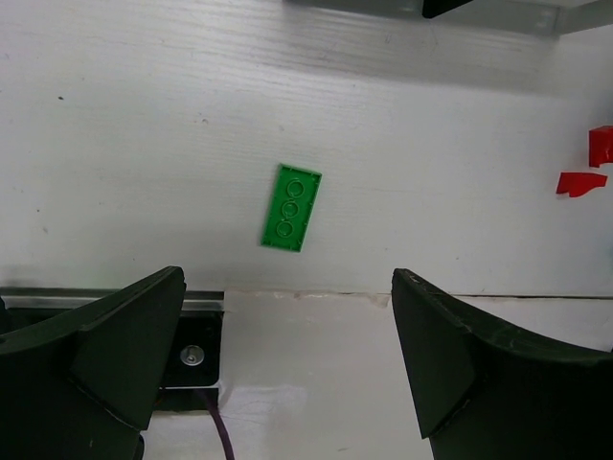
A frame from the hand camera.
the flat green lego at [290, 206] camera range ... 29.0 centimeters.
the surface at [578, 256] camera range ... 35.8 centimeters.
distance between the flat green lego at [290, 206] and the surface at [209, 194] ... 6.2 centimeters.
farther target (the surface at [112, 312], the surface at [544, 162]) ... The surface at [544, 162].
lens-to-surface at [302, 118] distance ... 27.6 centimeters.
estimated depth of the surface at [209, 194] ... 28.2 centimeters.
